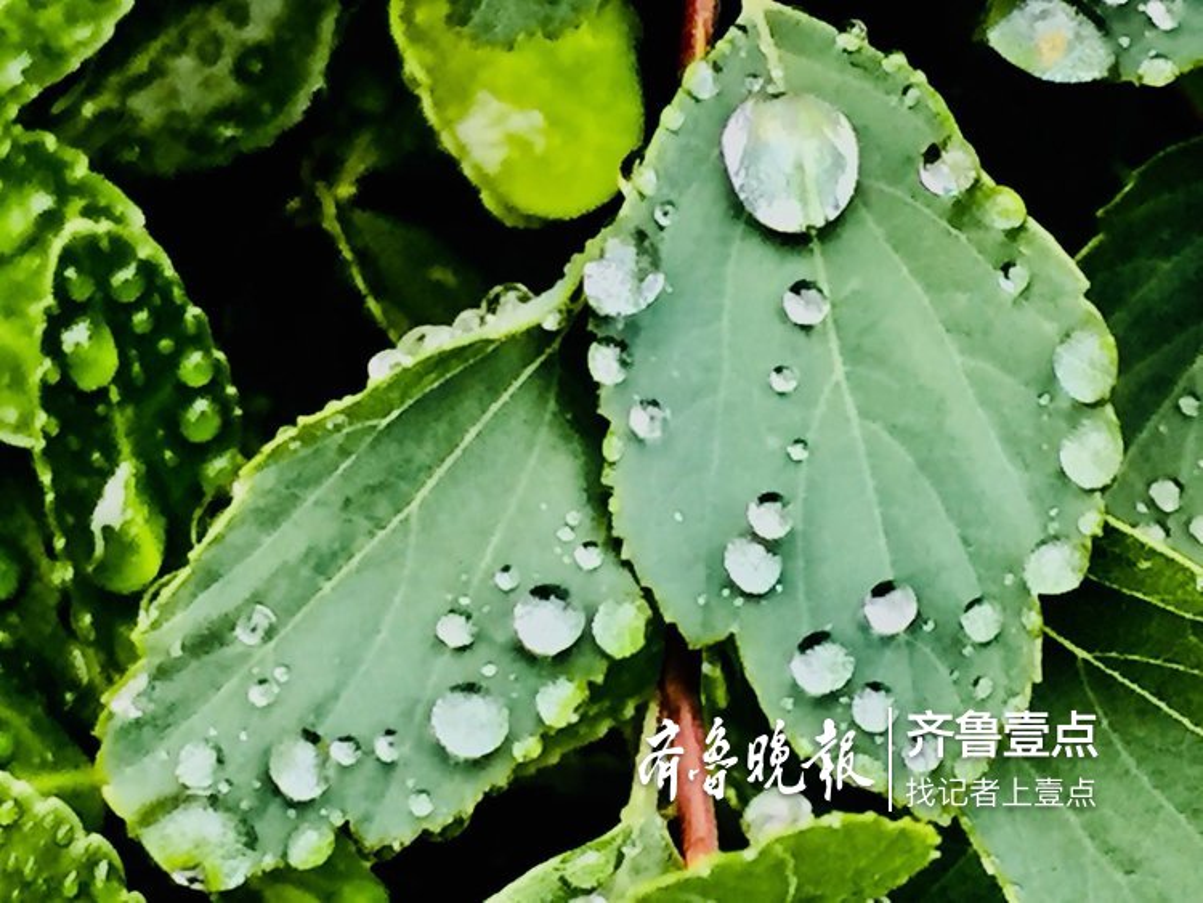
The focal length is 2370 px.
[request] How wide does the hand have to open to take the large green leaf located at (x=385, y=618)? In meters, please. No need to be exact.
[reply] Maybe 0.02 m.
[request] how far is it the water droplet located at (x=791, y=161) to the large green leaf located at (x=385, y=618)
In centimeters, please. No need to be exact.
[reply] Estimated: 3 cm.
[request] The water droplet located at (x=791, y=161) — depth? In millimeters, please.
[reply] Roughly 102 mm.
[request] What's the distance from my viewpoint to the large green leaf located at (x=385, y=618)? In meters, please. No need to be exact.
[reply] 0.10 m from the camera.
